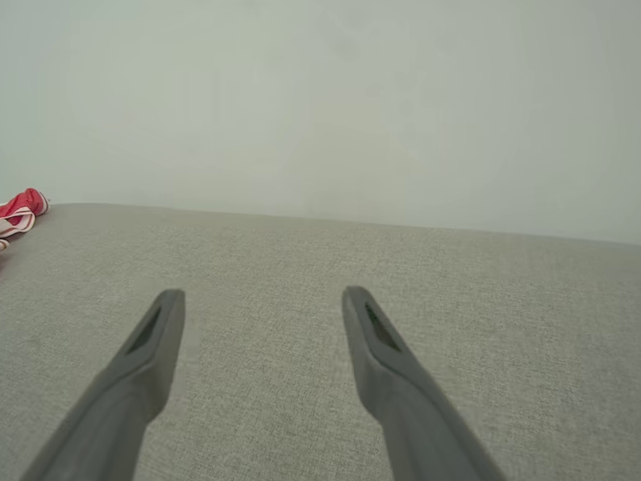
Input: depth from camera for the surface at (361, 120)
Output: 54.0 cm
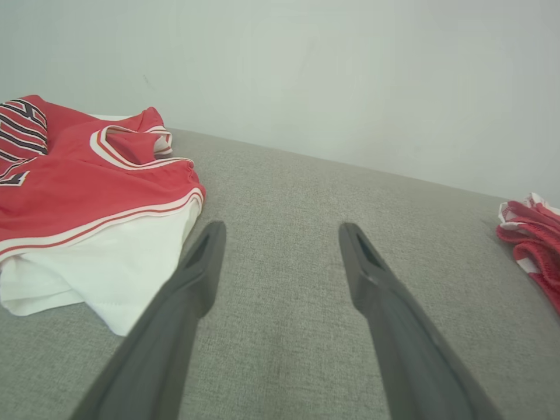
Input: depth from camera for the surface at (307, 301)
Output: 19.7 cm
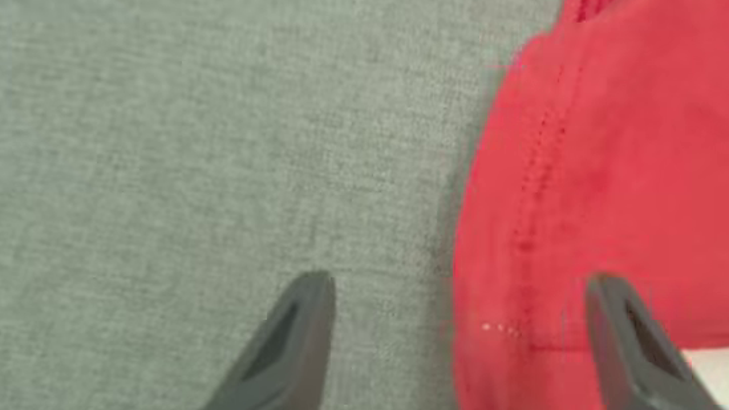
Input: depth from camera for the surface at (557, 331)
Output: 12.7 cm
